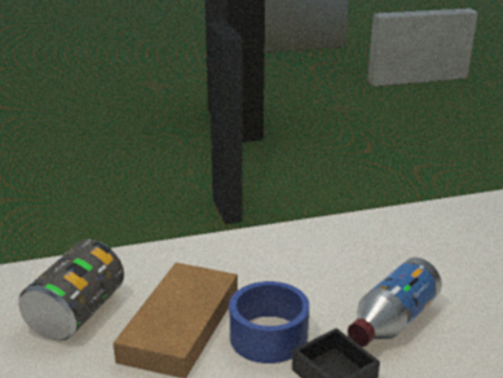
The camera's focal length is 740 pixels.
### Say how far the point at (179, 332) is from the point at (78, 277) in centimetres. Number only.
13.1

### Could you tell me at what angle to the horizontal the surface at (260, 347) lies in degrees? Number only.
90

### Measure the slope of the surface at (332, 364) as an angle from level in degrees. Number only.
0

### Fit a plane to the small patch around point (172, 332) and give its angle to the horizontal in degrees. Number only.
0

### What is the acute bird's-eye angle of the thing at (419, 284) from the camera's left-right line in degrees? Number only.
49

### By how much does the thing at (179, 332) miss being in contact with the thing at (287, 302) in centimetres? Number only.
1.8

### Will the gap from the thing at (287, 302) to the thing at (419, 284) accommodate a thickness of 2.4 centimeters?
Yes

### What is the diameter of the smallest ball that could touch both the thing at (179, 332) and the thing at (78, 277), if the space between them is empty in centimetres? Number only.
4.4

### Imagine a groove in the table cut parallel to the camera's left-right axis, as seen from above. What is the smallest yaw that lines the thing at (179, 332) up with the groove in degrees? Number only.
71

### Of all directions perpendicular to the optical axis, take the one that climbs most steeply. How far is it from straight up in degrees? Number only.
29

